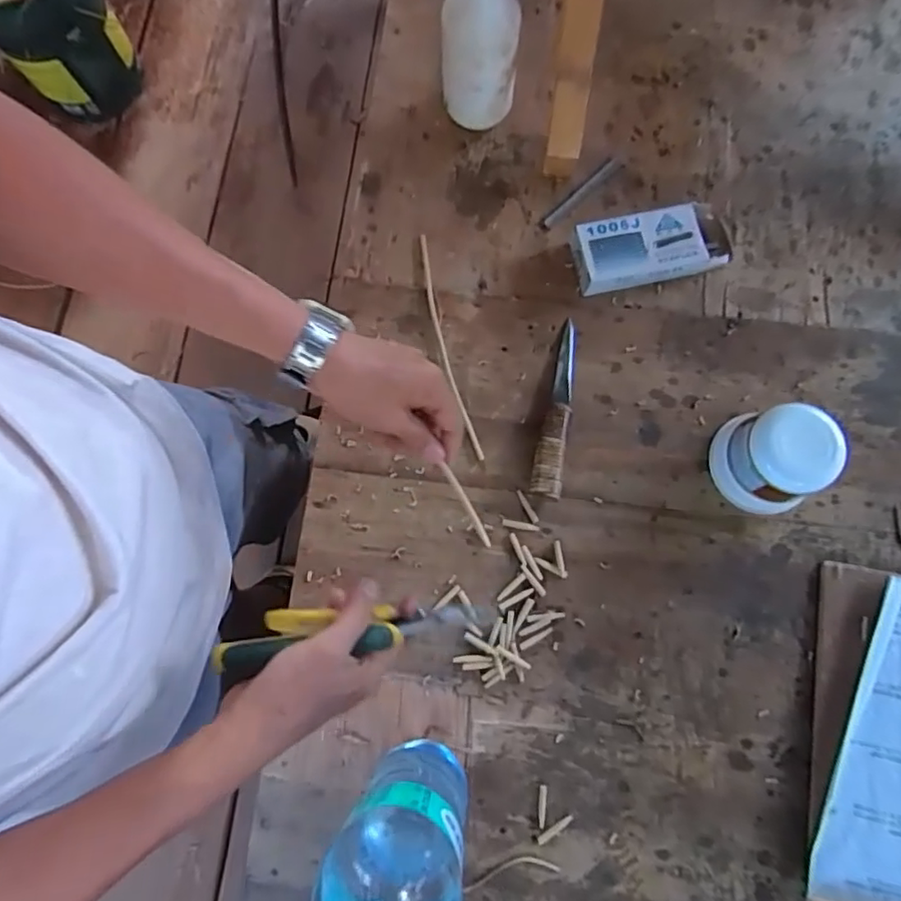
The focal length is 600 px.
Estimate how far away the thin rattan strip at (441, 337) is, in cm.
59.1
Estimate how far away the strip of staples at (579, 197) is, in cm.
62.9
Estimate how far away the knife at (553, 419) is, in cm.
57.2
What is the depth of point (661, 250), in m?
0.581
